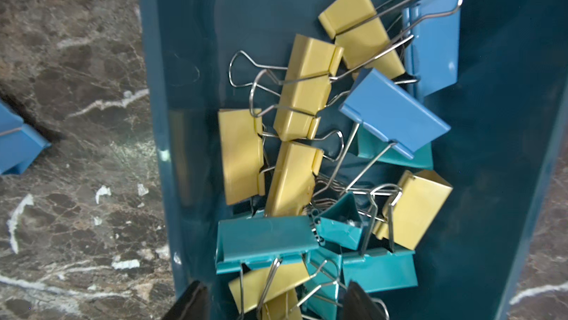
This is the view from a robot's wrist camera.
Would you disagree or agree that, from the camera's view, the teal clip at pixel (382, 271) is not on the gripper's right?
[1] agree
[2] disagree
2
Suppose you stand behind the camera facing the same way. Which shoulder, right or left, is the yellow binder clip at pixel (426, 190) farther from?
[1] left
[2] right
1
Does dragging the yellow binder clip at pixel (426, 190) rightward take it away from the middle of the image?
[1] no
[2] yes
2
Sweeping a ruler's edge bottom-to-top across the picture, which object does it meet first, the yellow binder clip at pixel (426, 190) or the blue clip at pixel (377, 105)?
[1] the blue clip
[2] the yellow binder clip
2
